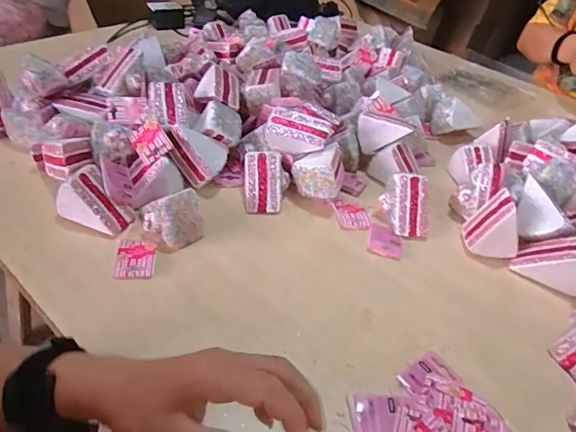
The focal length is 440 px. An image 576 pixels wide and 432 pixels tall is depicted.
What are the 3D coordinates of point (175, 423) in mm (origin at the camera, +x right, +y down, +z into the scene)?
(-64, 116, 249)

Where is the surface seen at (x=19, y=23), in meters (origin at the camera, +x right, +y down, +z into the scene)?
(-0.850, -0.611, 1.357)

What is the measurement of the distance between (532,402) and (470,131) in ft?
1.688

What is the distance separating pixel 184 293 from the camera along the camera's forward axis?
489mm

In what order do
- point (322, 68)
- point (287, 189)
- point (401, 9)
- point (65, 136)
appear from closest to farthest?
point (65, 136)
point (287, 189)
point (322, 68)
point (401, 9)

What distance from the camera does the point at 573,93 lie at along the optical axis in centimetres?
119.3

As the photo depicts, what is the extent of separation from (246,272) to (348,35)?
2.203 feet

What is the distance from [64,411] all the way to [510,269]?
0.551 m

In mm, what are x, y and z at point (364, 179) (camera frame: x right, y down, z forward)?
(118, -57, 687)

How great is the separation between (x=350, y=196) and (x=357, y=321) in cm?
20.6

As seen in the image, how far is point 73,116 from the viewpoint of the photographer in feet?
1.923

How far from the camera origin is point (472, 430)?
16.09 inches

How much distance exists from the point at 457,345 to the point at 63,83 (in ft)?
2.004

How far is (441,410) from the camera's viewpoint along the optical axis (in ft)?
1.388

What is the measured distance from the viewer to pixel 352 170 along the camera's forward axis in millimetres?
693

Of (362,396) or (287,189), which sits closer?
(362,396)

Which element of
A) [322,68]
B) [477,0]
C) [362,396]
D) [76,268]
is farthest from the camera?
[477,0]

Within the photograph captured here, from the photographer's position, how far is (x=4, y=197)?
540mm

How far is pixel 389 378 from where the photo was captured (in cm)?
46.0

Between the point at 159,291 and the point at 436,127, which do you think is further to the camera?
the point at 436,127

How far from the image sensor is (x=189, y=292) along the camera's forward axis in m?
0.492

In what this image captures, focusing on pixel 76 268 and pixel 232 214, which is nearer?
pixel 76 268

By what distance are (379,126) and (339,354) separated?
0.355m
